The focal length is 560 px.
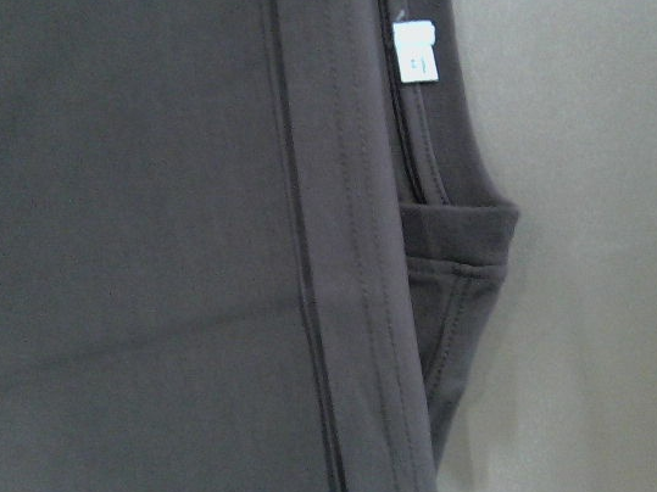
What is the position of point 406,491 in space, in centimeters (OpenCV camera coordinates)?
(2.4, 7.6, 17.3)

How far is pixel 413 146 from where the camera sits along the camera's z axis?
177 millimetres

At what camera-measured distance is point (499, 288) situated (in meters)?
0.18

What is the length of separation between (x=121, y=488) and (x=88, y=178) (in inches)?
3.84

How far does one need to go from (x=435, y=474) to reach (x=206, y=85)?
0.466ft

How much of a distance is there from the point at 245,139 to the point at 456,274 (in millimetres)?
79

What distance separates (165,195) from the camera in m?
0.18

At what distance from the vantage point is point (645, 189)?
7.10 inches

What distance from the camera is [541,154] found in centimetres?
18.0

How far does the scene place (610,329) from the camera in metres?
0.18

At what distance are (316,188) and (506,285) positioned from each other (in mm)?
69

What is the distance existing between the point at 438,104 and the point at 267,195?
0.200 ft

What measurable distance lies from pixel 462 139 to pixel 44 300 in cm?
14.0

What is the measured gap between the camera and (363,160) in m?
0.17

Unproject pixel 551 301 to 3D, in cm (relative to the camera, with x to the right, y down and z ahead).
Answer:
(7.2, 1.8, 18.0)

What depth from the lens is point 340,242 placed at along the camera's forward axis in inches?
6.91

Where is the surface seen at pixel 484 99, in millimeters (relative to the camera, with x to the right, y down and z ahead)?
(50, -47, 181)

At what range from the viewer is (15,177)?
0.584 ft
